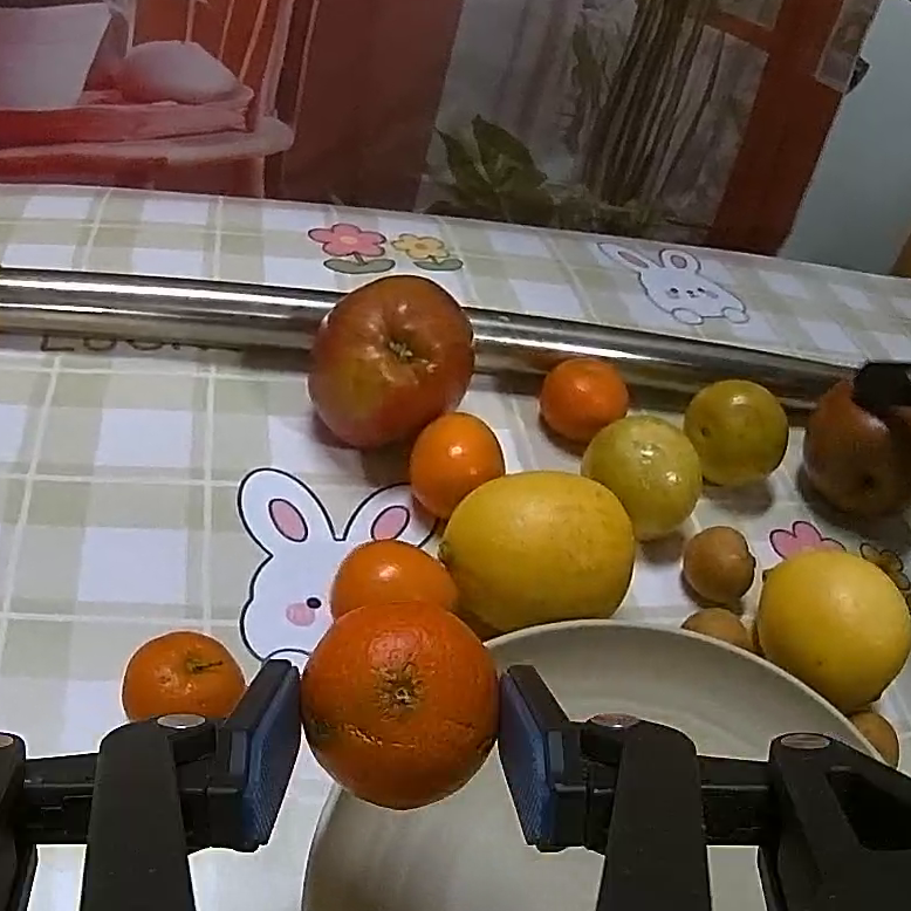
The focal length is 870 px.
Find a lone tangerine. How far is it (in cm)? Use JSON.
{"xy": [183, 677], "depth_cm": 22.4}
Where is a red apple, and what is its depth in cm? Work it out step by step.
Position in the image: (390, 358)
Edges: (316, 411), (461, 308)
Size in the image = sqrt((461 - 316)**2 + (411 - 308)**2) = 178 px
Real size ~ 6.6 cm
Depth = focal length * real size / size in the image = 870 * 6.6 / 178 = 32.3 cm
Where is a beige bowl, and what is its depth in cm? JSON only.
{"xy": [657, 677], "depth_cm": 26.9}
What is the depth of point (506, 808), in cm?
23.6
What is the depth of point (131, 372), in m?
0.348
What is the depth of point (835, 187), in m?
1.023
